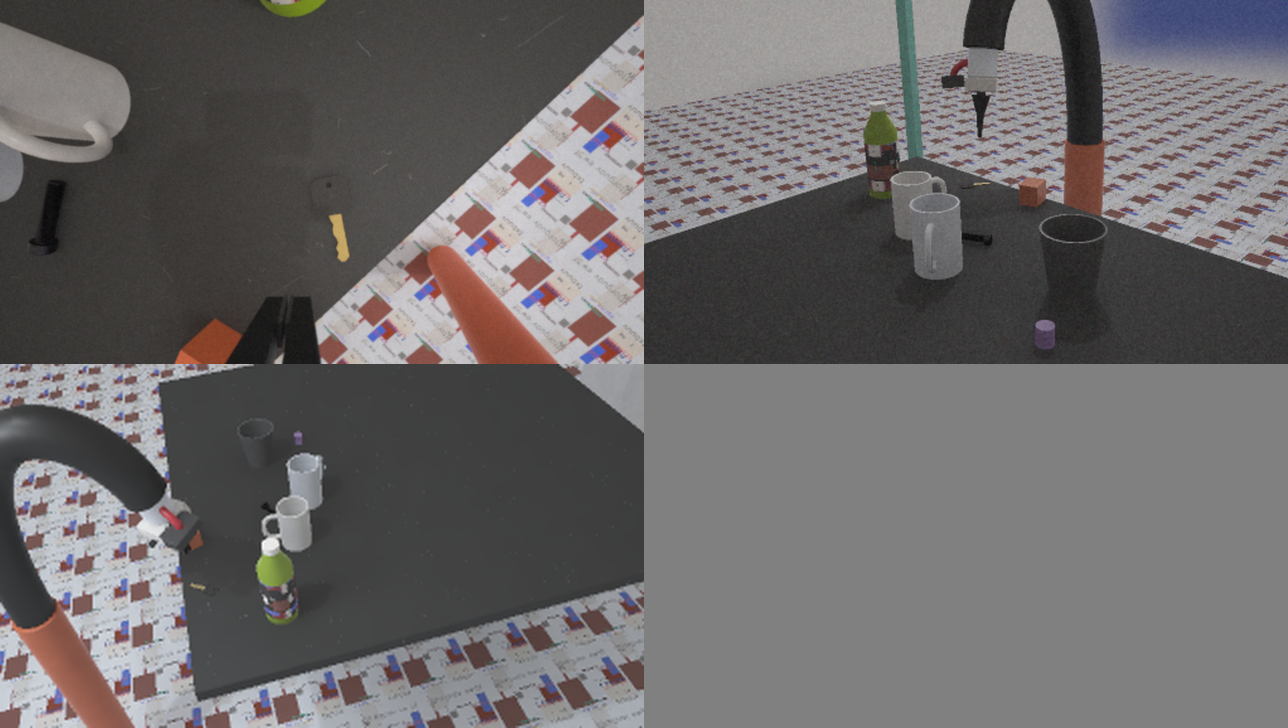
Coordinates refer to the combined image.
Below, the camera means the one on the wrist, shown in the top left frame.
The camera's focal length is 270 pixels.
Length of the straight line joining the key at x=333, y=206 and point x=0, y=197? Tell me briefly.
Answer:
Straight line: 30.4 cm.
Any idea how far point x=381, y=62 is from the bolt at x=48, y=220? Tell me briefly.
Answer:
About 29.5 cm.
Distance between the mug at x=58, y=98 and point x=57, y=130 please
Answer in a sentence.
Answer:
It comes to 2.6 cm.
